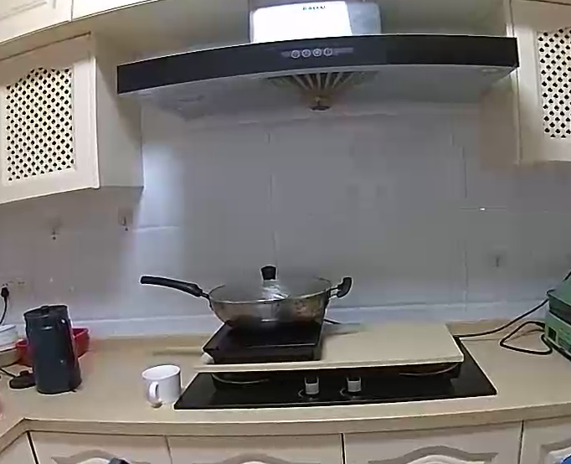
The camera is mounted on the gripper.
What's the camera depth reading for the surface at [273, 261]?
About 1.61 m.
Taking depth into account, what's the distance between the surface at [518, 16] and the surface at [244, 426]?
About 1.20 m.
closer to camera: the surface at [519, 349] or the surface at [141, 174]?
The surface at [519, 349].
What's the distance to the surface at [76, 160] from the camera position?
About 1.33 m.
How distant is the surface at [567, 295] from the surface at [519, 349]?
About 0.21 m.
